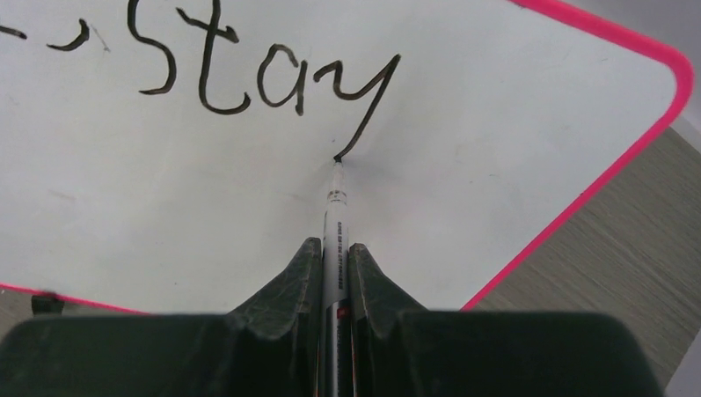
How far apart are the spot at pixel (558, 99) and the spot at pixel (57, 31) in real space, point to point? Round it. roughly 21 cm
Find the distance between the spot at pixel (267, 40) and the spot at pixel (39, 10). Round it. roughly 9 cm
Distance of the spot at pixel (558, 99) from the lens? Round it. roughly 16 cm
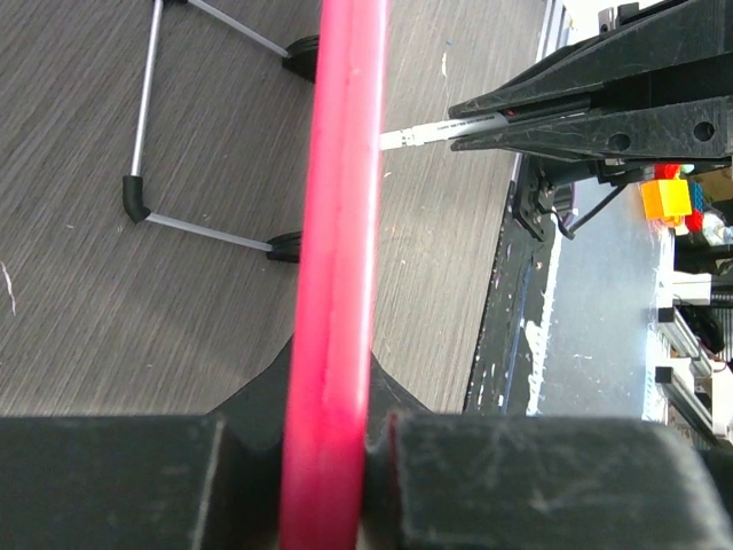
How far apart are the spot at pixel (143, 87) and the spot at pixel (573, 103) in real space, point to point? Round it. roughly 24 cm
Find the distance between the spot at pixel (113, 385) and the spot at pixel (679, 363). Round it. roughly 98 cm
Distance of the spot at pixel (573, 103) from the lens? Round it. roughly 24 cm
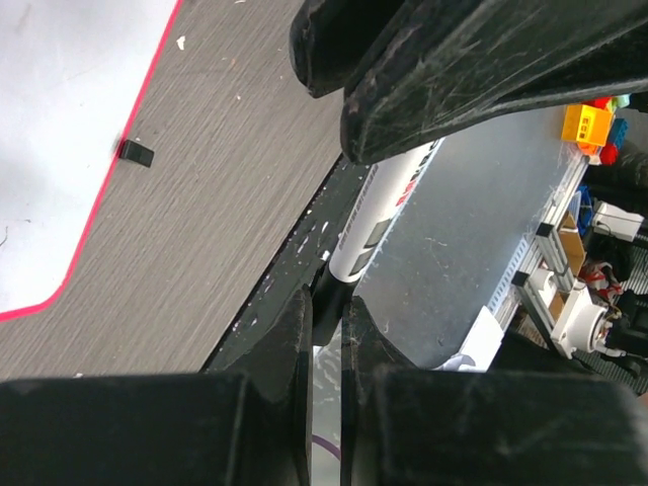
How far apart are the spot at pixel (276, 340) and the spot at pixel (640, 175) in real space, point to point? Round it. roughly 358 cm
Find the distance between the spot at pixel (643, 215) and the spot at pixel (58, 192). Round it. roughly 400 cm
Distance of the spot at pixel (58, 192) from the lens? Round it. roughly 26 cm
